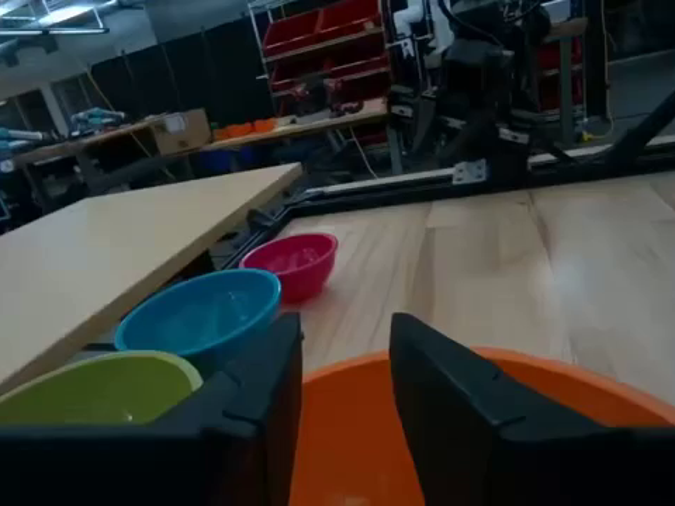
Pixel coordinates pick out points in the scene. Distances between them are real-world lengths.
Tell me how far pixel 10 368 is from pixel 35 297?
206 millimetres

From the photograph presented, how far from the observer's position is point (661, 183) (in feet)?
1.959

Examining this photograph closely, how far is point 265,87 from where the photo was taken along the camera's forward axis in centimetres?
436.4

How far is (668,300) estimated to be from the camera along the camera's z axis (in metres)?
0.381

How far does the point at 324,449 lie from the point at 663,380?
0.766 ft

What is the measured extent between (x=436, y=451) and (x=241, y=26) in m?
4.868

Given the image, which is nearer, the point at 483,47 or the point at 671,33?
the point at 483,47

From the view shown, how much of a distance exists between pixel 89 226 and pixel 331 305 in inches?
27.25

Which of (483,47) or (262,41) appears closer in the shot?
(483,47)

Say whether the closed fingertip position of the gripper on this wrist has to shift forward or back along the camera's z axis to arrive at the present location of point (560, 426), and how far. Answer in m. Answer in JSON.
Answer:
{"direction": "back", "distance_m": 0.050}

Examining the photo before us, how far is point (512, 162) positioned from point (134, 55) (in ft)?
16.335

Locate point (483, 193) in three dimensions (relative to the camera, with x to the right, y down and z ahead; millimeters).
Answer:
(224, -92, 716)

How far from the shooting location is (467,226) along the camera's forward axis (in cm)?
60.6

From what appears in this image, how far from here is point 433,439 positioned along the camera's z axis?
0.273ft

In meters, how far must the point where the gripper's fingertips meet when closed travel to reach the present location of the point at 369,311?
0.359

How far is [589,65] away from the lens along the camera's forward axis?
3.508 metres

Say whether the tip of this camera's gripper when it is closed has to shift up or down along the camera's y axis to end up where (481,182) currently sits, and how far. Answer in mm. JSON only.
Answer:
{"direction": "up", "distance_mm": 129}

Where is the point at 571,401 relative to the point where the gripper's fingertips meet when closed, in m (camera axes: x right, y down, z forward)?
(0.099, 0.046, 0.095)

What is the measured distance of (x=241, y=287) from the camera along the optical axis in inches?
18.08

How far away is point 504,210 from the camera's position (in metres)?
0.636

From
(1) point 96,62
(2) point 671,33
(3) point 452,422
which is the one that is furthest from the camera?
(1) point 96,62

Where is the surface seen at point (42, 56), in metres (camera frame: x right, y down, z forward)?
(-3.062, -2.038, 4.559)

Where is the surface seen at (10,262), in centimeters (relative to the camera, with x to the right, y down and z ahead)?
(-61.4, 1.7, 81.8)

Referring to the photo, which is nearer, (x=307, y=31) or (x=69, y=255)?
(x=69, y=255)

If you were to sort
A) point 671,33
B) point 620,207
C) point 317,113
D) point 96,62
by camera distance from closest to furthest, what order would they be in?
point 620,207 → point 317,113 → point 671,33 → point 96,62

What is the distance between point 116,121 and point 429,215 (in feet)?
11.380

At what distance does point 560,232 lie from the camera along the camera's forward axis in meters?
0.535
